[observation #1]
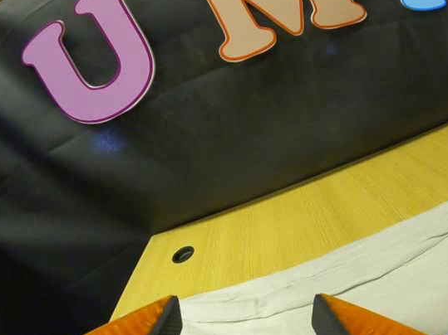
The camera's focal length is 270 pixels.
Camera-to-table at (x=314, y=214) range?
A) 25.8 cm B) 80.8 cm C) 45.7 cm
C) 45.7 cm
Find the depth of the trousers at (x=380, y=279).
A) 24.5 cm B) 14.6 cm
A) 24.5 cm
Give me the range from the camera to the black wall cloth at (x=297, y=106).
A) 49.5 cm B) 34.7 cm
A) 49.5 cm
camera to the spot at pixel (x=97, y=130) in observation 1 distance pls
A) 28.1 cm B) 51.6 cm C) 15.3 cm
B) 51.6 cm
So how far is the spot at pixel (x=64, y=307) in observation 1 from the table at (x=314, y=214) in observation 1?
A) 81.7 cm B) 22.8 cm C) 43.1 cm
A) 81.7 cm
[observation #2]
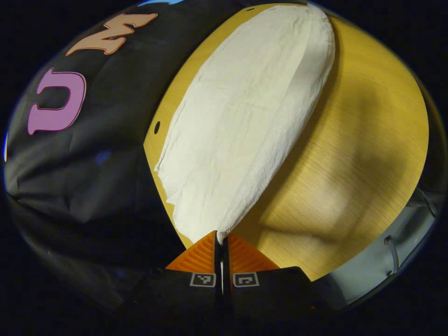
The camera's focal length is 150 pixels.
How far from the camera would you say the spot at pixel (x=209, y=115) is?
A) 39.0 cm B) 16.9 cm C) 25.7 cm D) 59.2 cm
C) 25.7 cm
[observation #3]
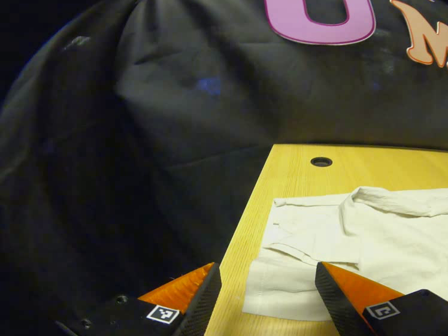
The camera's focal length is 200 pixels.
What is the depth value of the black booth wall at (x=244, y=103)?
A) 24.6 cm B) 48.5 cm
B) 48.5 cm
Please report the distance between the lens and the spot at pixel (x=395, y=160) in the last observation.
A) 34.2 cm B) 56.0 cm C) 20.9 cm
A) 34.2 cm
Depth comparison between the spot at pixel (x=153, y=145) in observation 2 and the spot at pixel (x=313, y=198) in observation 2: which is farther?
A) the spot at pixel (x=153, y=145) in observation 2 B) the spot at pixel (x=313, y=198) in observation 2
A) the spot at pixel (x=153, y=145) in observation 2
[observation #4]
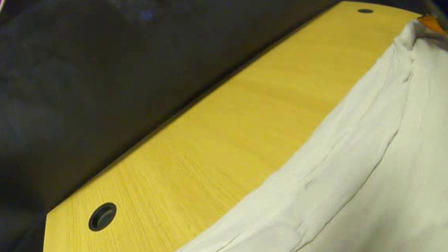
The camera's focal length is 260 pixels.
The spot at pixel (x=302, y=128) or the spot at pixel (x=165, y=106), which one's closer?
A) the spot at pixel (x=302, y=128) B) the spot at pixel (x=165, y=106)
A) the spot at pixel (x=302, y=128)
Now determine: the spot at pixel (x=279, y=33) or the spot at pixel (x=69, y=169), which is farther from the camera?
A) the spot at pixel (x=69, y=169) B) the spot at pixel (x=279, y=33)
B) the spot at pixel (x=279, y=33)
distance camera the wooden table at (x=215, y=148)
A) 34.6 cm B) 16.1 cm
A) 34.6 cm
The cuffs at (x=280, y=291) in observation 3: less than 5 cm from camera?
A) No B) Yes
A) No
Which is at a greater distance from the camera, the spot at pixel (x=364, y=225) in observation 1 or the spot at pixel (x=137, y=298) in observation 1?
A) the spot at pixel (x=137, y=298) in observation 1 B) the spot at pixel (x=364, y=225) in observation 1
A) the spot at pixel (x=137, y=298) in observation 1
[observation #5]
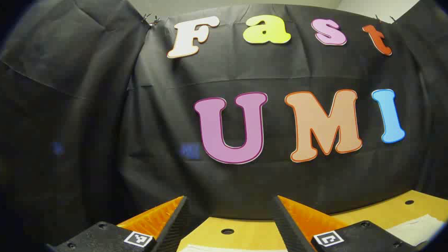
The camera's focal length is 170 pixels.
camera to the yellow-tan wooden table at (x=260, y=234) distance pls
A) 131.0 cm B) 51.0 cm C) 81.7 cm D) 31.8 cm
B) 51.0 cm
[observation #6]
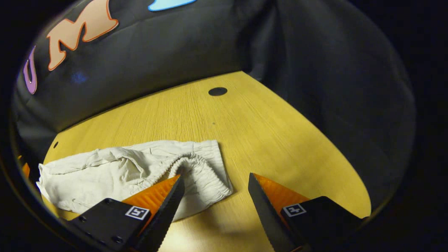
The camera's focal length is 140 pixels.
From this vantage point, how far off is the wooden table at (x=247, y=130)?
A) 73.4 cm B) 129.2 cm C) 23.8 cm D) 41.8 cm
C) 23.8 cm
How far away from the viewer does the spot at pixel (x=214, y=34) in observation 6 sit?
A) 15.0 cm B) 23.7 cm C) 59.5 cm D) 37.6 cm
D) 37.6 cm
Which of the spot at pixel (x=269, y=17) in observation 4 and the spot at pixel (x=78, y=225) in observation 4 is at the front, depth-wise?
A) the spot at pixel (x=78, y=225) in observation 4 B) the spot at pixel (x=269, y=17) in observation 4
A) the spot at pixel (x=78, y=225) in observation 4
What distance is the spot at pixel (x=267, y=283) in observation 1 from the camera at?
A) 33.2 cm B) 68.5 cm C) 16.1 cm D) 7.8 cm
A) 33.2 cm
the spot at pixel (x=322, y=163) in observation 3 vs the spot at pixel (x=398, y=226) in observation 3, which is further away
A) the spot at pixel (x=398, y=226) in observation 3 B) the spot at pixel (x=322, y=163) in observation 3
B) the spot at pixel (x=322, y=163) in observation 3
